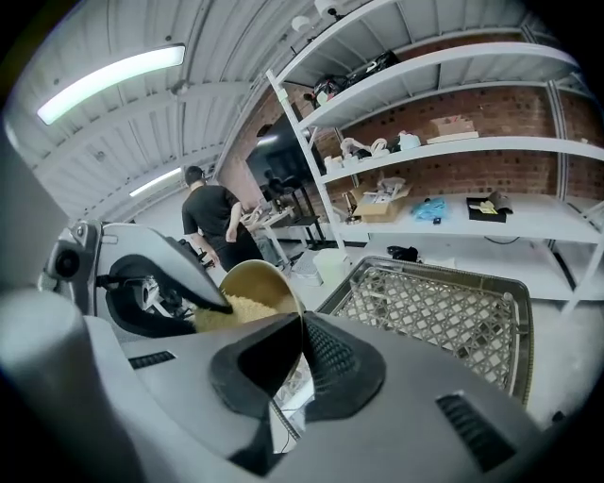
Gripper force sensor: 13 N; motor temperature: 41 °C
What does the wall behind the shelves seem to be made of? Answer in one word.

Brick

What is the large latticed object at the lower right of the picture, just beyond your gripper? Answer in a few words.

A grey plastic crate

Tell me which of the spot located at <211, 321> and the surface at <343, 153> sits nearer to the lens.

the spot located at <211, 321>

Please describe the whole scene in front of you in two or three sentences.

A gripper is in the foreground, next to a tilted container holding pale yellowish, grainy-looking material and a latticed crate. Behind them are white shelves with assorted items against a brick wall. A person in dark clothes stands further back on the left, under a ribbed ceiling with bright strip lights.

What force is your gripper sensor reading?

My gripper force sensor reads 13 N.

